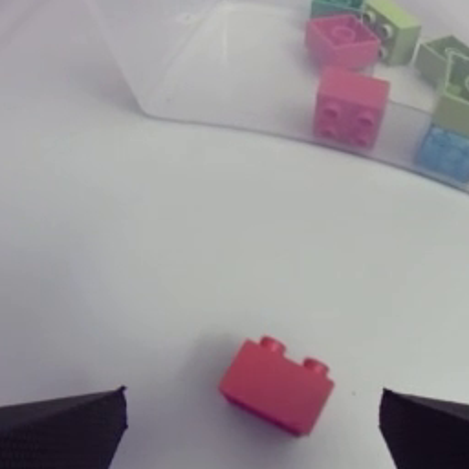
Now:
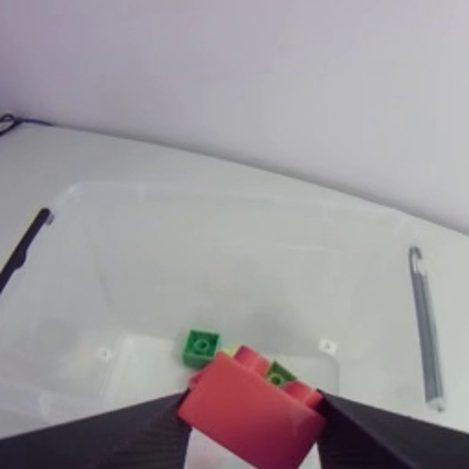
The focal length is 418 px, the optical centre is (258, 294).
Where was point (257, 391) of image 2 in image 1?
moved
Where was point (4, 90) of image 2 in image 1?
out of view
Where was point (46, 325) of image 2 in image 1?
out of view
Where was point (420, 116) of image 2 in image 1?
out of view
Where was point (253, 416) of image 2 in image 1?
moved
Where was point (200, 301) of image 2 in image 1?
out of view
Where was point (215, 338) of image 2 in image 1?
out of view
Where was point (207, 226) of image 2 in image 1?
out of view
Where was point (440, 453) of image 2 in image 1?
on the gripper
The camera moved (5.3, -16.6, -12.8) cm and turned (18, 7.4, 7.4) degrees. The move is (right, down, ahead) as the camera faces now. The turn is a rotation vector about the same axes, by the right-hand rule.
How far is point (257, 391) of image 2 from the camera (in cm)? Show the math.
Match in image 1: it moved, so can't triangulate
Depth ≈ 9.4 cm
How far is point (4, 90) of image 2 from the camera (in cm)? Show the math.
Match in image 1: out of view, so can't triangulate
Depth ≈ 71.7 cm
